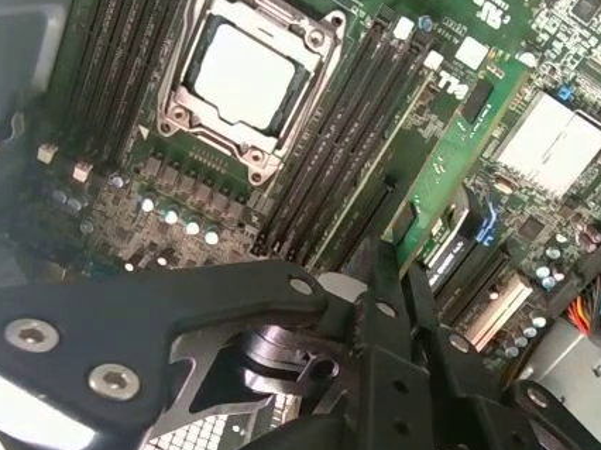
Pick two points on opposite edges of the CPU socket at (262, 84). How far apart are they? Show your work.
Actual span ≈ 7.6 cm
Endpoints: (177, 52), (317, 105)
Span in the image = sqrt((317 - 177)^2 + (105 - 52)^2) = 150 px
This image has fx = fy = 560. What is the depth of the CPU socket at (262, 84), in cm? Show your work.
Distance from the camera = focal length * actual span / span in the image = 560 * 7.6 / 150 = 28.4 cm
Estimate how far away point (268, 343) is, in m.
0.113
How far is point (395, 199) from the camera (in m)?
0.323
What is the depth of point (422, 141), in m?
0.308
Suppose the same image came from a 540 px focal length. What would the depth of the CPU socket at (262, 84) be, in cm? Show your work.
Distance from the camera = focal length * actual span / span in the image = 540 * 7.6 / 150 = 27.4 cm
